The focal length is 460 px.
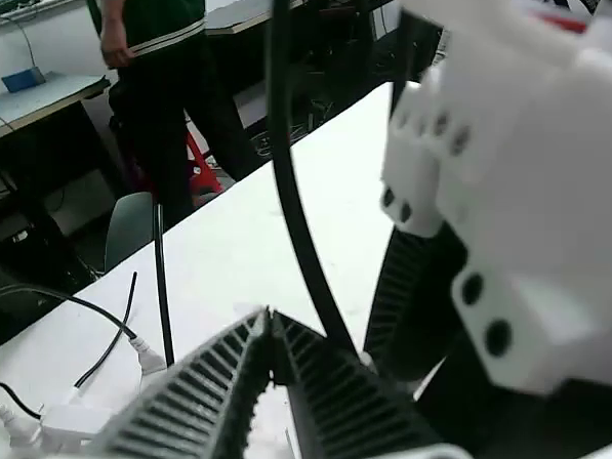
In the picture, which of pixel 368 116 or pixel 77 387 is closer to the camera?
pixel 77 387

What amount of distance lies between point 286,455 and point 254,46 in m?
2.505

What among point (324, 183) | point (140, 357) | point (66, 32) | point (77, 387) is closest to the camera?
point (140, 357)

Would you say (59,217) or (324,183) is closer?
(324,183)

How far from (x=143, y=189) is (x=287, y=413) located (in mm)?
1940

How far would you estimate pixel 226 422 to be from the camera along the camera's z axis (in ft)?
0.288

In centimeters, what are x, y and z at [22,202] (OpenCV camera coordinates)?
(-90.7, -8.7, 147.2)

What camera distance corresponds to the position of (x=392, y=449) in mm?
82

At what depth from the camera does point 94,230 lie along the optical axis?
2156mm

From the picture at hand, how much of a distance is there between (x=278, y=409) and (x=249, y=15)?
2.375 metres

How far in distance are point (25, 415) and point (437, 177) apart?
1.394 feet

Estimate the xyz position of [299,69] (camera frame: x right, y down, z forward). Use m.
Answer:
(-0.038, -0.989, 2.862)

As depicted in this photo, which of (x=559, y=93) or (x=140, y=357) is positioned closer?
(x=559, y=93)

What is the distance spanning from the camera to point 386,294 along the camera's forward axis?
0.132 m

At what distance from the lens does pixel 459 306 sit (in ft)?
0.289

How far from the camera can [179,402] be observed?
91 millimetres

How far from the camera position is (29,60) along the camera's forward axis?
6.242 feet

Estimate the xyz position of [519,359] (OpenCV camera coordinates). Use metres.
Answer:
(0.033, 0.020, 0.072)

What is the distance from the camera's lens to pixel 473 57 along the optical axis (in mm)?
85

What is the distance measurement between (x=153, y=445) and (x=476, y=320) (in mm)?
61

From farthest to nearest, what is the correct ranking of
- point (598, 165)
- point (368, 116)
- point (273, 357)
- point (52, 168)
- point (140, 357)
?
point (52, 168) → point (368, 116) → point (140, 357) → point (273, 357) → point (598, 165)

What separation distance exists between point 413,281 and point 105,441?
0.077 metres

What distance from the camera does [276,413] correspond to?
32.3 centimetres
